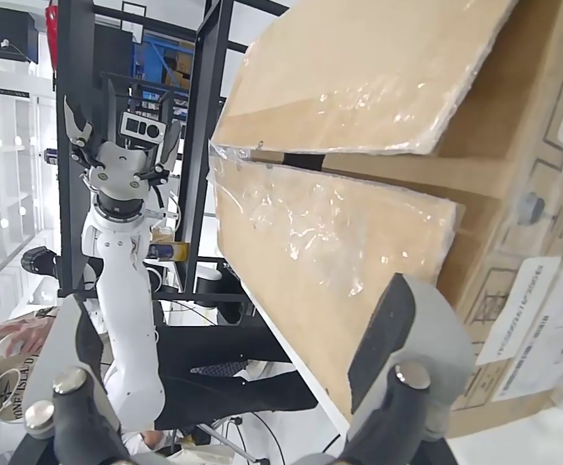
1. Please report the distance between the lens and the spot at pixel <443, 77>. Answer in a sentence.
Seen from the camera, the spot at pixel <443, 77> lies at a depth of 4.0 inches.
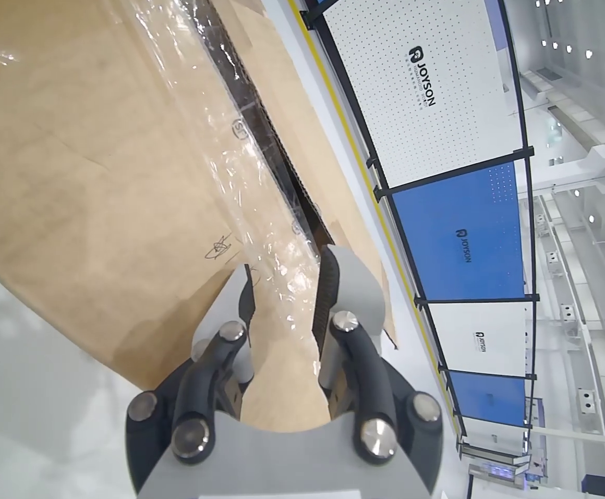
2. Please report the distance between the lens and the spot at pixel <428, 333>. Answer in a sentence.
Seen from the camera, the spot at pixel <428, 333> lies at a depth of 132.1 inches.
